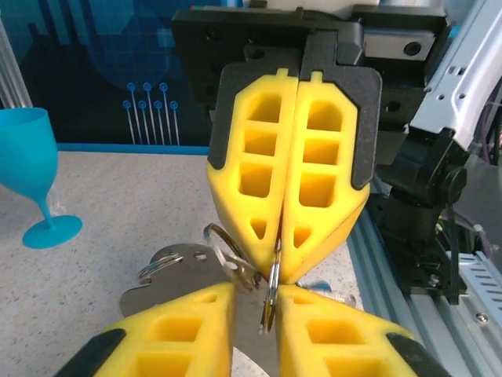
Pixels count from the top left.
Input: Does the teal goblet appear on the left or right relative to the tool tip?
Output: left
